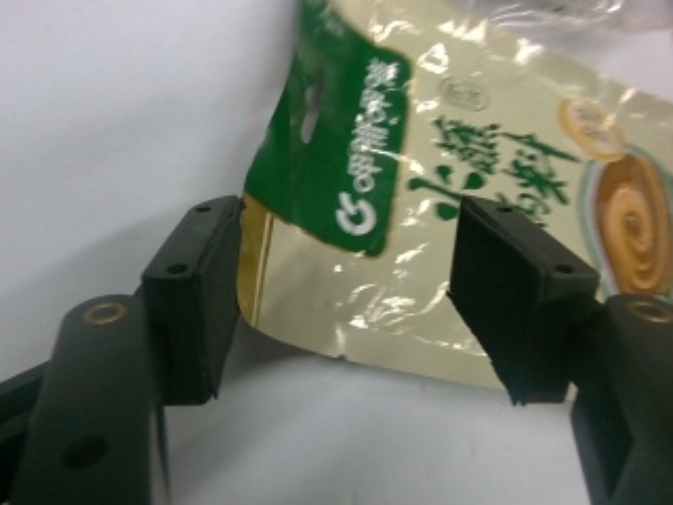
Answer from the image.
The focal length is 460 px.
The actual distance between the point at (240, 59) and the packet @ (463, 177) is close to 7.7 cm.
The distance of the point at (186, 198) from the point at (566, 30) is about 15.7 cm.
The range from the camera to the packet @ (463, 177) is 14.5 cm.
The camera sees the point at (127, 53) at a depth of 12.3 cm.
